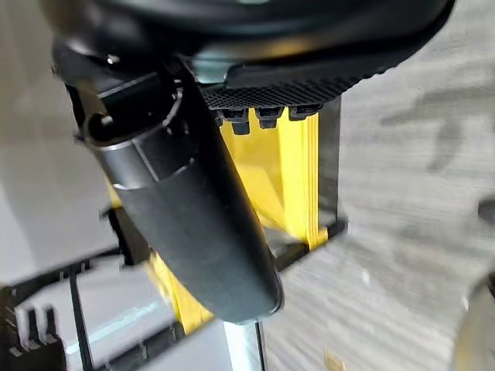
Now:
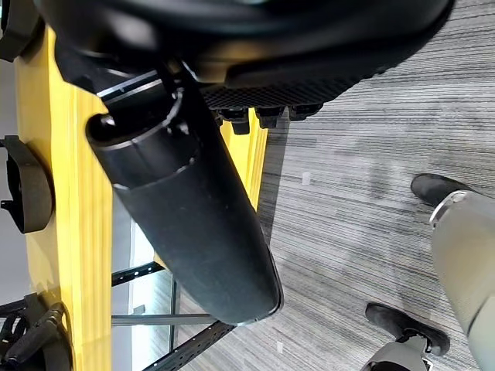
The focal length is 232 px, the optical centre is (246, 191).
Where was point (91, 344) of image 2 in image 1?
hidden
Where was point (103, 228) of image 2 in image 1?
hidden
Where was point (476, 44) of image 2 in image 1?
out of view
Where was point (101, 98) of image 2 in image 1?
on the gripper
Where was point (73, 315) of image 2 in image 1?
hidden
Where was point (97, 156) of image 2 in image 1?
on the gripper
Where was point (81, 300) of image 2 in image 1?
hidden
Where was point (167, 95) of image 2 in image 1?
on the gripper
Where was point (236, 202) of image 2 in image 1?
on the gripper
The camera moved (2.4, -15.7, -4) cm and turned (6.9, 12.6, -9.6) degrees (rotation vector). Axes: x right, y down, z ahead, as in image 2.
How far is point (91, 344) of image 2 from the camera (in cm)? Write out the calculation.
In image 1: hidden, so can't triangulate
Depth ≈ 39.9 cm
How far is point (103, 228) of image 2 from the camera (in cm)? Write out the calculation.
In image 1: hidden, so can't triangulate
Depth ≈ 37.1 cm
